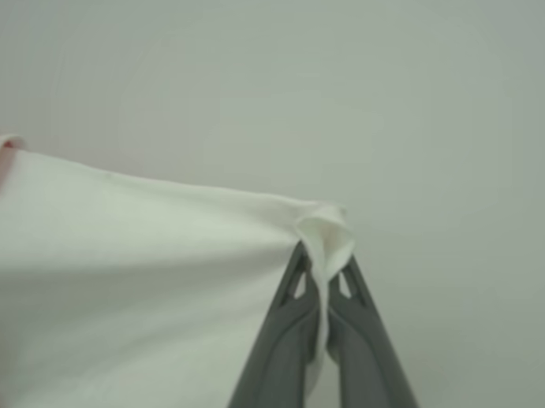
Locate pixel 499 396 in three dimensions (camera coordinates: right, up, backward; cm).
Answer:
(15.2, -12.9, -23.3)

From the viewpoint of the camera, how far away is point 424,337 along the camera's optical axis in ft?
0.73

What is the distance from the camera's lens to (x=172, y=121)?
7.76 inches

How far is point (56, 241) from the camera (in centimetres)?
16.9

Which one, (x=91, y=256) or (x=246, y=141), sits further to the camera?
(x=246, y=141)

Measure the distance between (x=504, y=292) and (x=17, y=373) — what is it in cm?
26.7

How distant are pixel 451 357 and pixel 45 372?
22.7cm

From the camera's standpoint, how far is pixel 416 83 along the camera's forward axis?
0.19 m

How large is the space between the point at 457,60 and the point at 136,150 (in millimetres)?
171

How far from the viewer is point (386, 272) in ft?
0.70

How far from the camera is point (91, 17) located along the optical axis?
0.628 feet

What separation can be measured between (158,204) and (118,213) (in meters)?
0.02

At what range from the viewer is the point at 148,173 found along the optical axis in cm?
20.5

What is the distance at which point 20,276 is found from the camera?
17.4 cm

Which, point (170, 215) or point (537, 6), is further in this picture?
point (537, 6)

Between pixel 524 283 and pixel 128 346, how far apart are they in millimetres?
221

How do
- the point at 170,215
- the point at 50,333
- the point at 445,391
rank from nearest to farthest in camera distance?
1. the point at 170,215
2. the point at 50,333
3. the point at 445,391

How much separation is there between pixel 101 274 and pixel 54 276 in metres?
0.02

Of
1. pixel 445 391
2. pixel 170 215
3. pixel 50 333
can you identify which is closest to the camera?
pixel 170 215

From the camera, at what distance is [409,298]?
217 mm

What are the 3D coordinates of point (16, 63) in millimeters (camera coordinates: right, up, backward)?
(-118, 65, -194)

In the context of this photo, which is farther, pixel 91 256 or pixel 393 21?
pixel 393 21

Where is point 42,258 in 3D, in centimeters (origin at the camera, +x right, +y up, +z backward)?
(-9.5, -2.3, -17.0)
